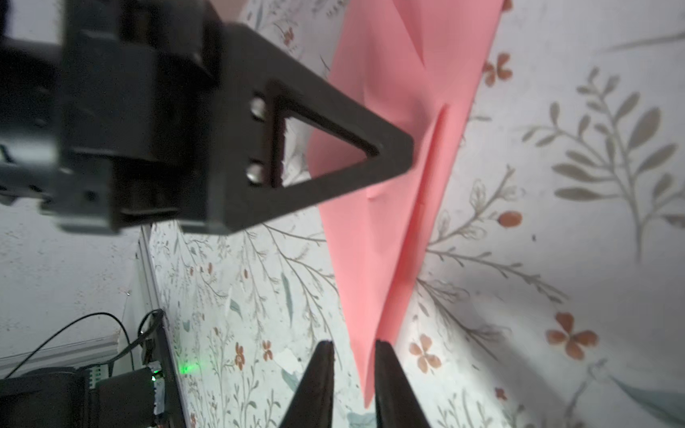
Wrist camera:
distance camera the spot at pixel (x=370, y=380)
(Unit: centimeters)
The camera is separated from the spot at pixel (x=370, y=380) by 13.8 centimeters.
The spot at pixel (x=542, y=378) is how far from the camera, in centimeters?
The range from the camera to the spot at pixel (x=542, y=378) is 8.9 centimeters.
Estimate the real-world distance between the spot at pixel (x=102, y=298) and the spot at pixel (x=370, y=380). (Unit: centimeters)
Measured in 3D, the distance from the spot at pixel (x=102, y=298) to the spot at pixel (x=370, y=380) is 65.9 centimeters.
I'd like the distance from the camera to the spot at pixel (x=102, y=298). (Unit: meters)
The distance from the camera to the spot at pixel (x=102, y=298) is 0.567 meters.
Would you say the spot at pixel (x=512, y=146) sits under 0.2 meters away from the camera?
yes
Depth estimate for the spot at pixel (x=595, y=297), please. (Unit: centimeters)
The distance between the lens and the spot at pixel (x=595, y=297) is 8.0 centimeters.
